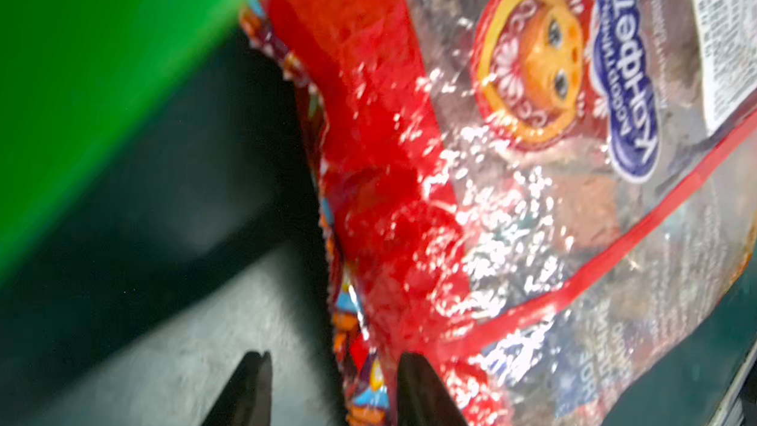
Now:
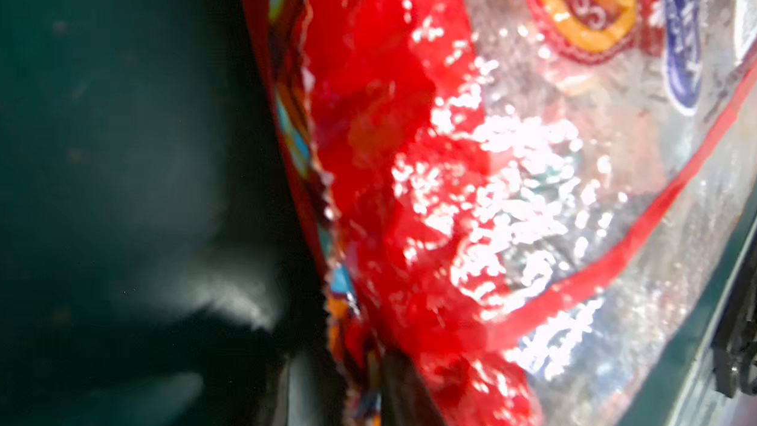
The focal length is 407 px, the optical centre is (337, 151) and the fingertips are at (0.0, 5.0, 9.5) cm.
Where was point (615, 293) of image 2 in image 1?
[568, 321]
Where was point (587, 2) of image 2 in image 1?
[530, 109]
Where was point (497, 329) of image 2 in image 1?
[465, 341]
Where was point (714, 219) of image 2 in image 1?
[687, 268]
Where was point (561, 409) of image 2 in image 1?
[527, 414]
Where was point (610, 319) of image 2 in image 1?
[566, 342]
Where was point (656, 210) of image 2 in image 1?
[607, 257]
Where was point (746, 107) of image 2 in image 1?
[723, 169]
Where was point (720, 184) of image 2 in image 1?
[691, 238]
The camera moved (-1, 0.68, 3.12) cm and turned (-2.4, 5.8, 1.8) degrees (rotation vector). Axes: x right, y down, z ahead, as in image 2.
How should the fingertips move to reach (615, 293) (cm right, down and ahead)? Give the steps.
Match in image 1: (568, 321)
Lens distortion: small
Corrected for the turn = (568, 321) rotated by (2.4, -5.8, -1.8) degrees = (518, 287)
Parallax in x = 518 - 615 = -97 px
Pixels from centre = 518 - 337 = 181 px
Depth = (focal length * move right - pixels from centre * move ahead) / parallax = (407 * (-1) - 181 * 3.12) / (-97) = (-407 - 564.72) / (-97) = -971.72 / (-97) = 10.0 cm
Right of the camera ≈ 6.9 cm
Down from the camera ≈ 3.3 cm
From the fingertips = (right, down, depth) - fingertips = (6.9, 3.3, 10.0) - (0.0, 5.0, 9.5) = (6.9, -1.7, 0.5) cm
Would closing now pinch that exact spot? no
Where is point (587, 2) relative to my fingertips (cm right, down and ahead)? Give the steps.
Match in image 1: (530, 109)
Lens distortion: small
Corrected for the turn = (530, 109) rotated by (2.4, -5.8, -1.8) degrees = (481, 89)
Parallax in x = 481 - 587 = -106 px
Pixels from centre = 481 - 337 = 144 px
Depth = (focal length * move right - pixels from centre * move ahead) / parallax = (407 * (-1) - 144 * 3.12) / (-106) = (-407 - 449.28) / (-106) = -856.28 / (-106) = 8.1 cm
Right of the camera ≈ 5.0 cm
Down from the camera ≈ -2.8 cm
From the fingertips = (right, down, depth) - fingertips = (5.0, -2.8, 8.1) - (0.0, 5.0, 9.5) = (5.0, -7.8, -1.4) cm
Would closing now pinch that exact spot? no
